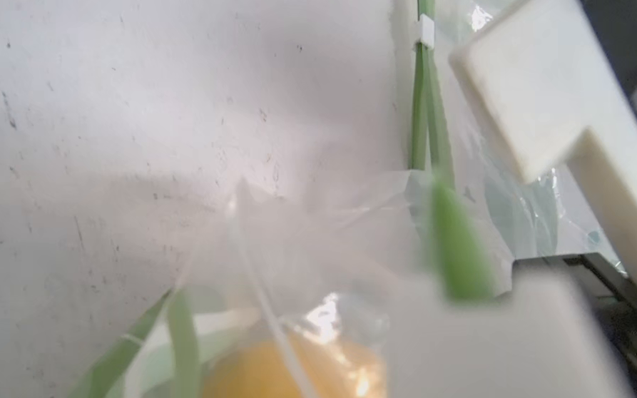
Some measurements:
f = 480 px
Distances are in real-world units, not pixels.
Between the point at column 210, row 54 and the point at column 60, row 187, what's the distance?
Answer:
7 centimetres
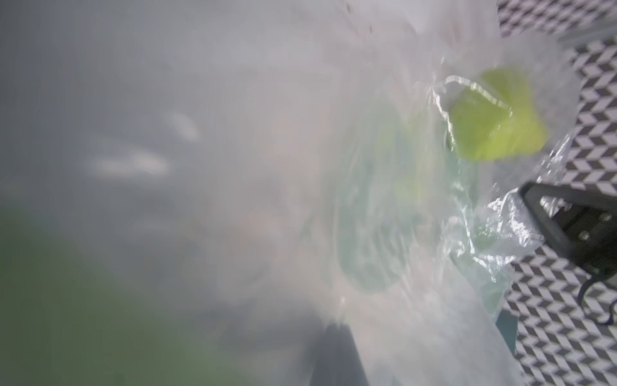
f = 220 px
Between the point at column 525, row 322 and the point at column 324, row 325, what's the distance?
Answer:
73 centimetres
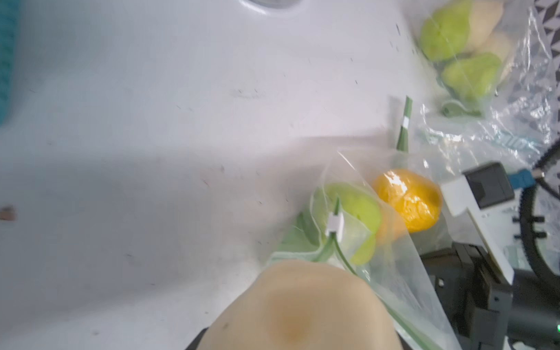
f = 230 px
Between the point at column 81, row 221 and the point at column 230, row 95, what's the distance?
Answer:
17 centimetres
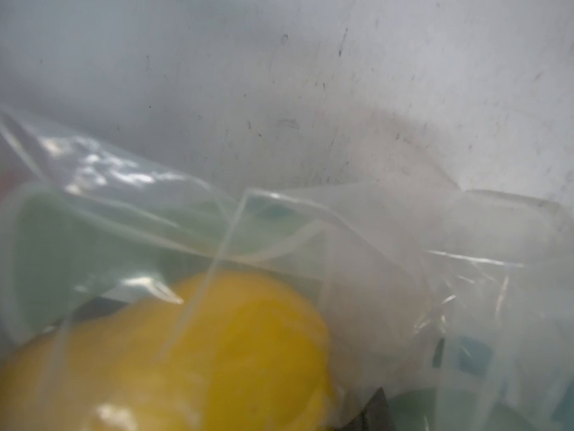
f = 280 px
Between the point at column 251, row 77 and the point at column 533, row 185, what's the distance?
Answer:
12 centimetres
